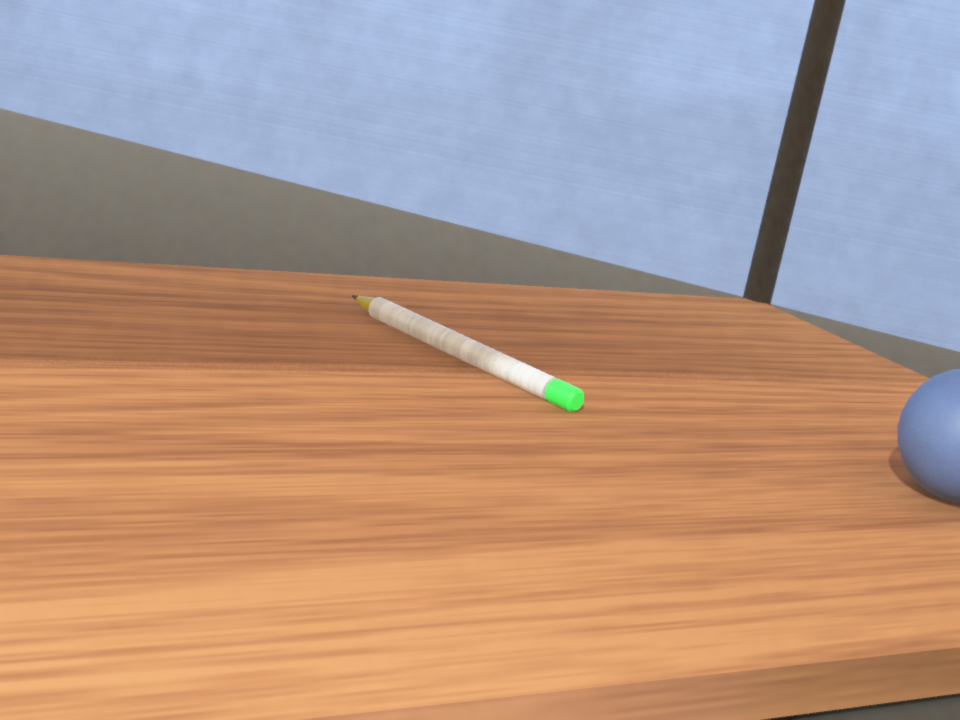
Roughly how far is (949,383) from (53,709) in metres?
0.279

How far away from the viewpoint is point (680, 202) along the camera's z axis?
2.731 m

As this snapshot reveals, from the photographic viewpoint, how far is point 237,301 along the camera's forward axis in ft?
1.638

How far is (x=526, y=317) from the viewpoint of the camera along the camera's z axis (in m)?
0.555

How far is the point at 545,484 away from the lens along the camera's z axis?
1.252 ft

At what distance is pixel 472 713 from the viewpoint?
266 millimetres

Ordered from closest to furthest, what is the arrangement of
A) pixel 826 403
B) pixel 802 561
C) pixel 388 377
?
1. pixel 802 561
2. pixel 388 377
3. pixel 826 403

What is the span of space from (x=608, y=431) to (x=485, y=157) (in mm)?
2336

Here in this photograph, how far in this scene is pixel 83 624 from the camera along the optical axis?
0.265m

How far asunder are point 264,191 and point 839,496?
1.447ft

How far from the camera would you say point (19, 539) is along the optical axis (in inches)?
11.56

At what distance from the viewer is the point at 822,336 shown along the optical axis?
2.037 feet

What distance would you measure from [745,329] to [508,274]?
13.2 centimetres

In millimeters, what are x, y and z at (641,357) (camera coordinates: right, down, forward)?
(58, -1, 529)

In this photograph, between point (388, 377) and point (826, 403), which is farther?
point (826, 403)

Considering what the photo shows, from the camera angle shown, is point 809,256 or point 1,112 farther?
point 809,256

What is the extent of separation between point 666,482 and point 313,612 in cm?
14.3

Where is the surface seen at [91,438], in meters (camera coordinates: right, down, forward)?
(-0.094, 0.019, 0.353)

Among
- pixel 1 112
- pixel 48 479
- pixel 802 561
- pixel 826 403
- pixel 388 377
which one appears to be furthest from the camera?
pixel 1 112

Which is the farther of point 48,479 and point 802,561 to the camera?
point 802,561

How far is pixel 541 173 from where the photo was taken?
2.737 meters

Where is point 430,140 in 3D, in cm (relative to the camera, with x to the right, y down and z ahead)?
(-9.3, -41.1, 273.7)

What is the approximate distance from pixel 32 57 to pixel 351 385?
2524mm
